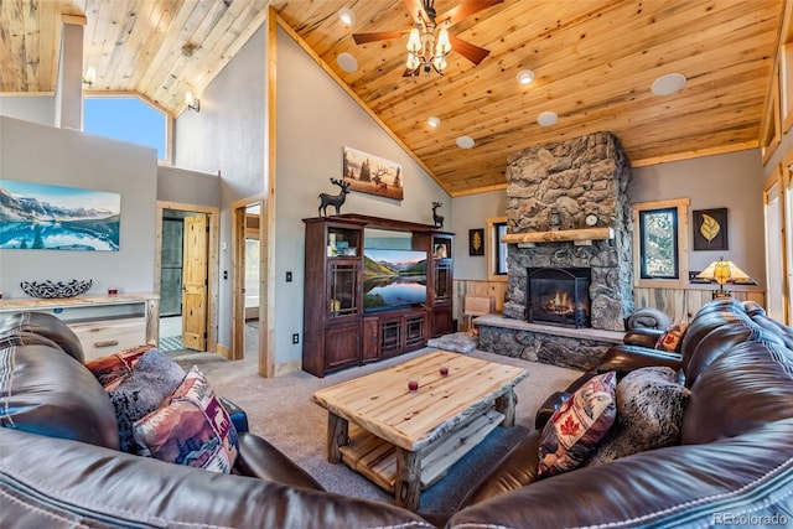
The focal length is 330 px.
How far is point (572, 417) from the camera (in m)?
1.23
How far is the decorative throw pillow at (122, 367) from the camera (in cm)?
150.1
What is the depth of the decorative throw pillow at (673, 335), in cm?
257.1
